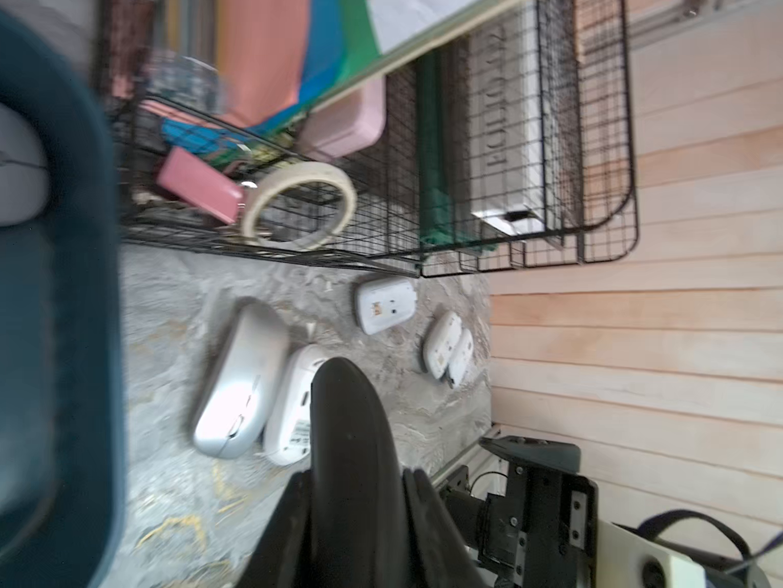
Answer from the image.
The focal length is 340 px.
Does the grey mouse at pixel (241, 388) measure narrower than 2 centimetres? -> No
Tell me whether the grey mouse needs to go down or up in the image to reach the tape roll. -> up
